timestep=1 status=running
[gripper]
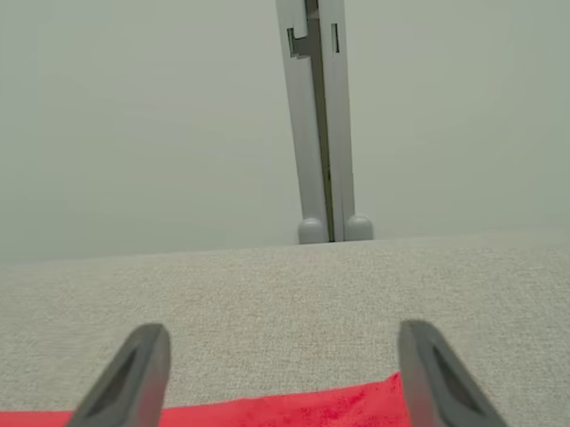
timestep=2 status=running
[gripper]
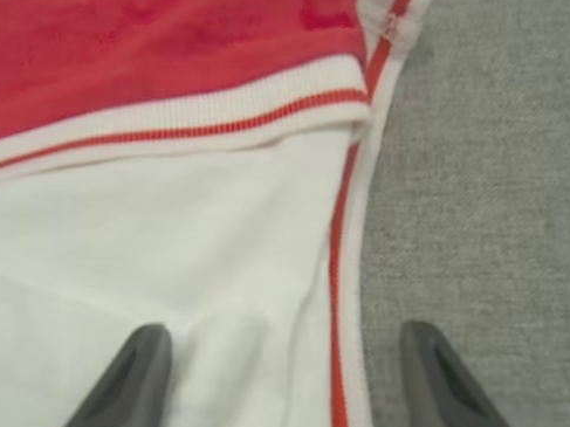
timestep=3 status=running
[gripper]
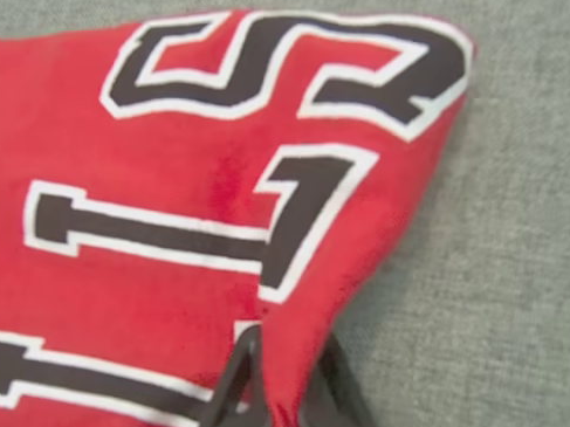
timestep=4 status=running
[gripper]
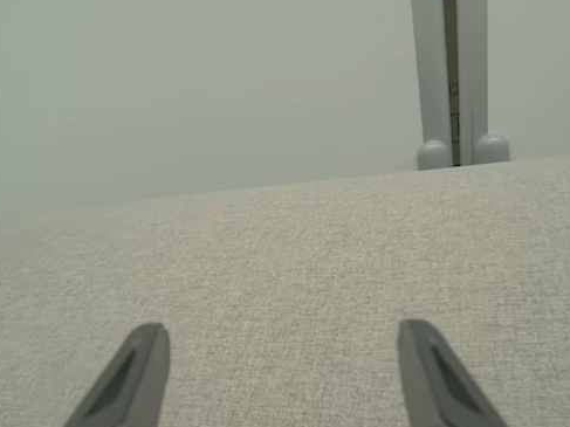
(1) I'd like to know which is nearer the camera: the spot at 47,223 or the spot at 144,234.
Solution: the spot at 144,234
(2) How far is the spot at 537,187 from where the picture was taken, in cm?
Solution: ~35cm
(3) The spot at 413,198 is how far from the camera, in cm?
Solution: ~37cm
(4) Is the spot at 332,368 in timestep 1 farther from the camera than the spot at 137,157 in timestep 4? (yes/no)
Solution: no
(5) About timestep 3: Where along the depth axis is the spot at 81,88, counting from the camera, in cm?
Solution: ~12cm
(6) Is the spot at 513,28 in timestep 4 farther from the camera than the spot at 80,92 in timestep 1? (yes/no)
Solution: no
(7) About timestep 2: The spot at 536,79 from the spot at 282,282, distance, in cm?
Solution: ~8cm
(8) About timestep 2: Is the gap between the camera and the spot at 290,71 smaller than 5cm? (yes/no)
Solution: no
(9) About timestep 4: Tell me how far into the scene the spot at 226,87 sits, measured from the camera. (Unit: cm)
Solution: ~79cm
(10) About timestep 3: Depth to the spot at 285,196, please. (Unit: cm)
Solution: ~9cm
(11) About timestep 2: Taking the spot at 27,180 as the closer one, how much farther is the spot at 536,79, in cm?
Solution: ~2cm
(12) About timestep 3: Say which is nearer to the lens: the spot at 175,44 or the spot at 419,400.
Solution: the spot at 419,400
